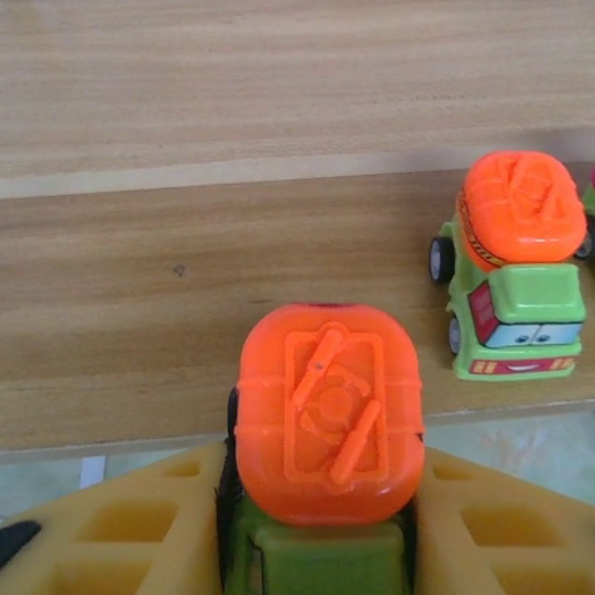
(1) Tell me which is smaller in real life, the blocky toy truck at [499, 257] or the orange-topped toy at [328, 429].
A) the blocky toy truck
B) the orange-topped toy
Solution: B) the orange-topped toy
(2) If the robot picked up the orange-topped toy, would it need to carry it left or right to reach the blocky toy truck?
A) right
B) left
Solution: A) right
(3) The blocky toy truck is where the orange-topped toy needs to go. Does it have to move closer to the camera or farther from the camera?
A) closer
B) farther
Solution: B) farther
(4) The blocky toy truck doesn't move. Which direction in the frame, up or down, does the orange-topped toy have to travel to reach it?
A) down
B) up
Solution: B) up
